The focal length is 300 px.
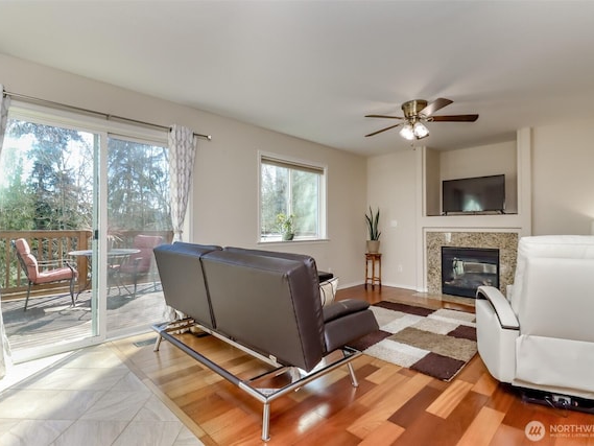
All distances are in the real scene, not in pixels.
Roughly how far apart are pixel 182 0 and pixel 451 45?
1.99 metres

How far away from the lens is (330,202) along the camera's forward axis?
5488 mm

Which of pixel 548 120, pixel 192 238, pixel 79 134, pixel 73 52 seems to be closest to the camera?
pixel 73 52

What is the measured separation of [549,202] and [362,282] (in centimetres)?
321

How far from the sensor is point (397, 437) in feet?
5.54

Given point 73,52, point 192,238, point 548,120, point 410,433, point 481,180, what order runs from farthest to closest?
point 481,180, point 548,120, point 192,238, point 73,52, point 410,433

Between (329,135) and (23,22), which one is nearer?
(23,22)

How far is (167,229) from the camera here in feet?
11.5

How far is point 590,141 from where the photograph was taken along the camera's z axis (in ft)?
13.6

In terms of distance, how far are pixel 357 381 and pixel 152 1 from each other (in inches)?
115

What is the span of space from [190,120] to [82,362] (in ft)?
8.87

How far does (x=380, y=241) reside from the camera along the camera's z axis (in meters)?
6.11

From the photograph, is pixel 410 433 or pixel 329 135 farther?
pixel 329 135

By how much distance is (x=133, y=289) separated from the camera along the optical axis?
326 cm

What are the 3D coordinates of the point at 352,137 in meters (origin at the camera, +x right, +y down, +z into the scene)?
(0.88, -1.38, 4.92)

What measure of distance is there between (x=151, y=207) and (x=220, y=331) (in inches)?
70.3

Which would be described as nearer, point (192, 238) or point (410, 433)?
point (410, 433)

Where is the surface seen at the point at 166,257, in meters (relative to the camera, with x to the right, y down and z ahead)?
(-1.16, 0.31, 2.66)

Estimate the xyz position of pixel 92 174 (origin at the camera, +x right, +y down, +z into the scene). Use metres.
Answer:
(-2.04, -0.48, 2.95)

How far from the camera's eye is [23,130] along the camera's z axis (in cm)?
258

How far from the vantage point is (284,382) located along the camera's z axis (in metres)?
2.27

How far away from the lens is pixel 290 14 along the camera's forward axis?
2017 mm

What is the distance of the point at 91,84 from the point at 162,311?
2476mm
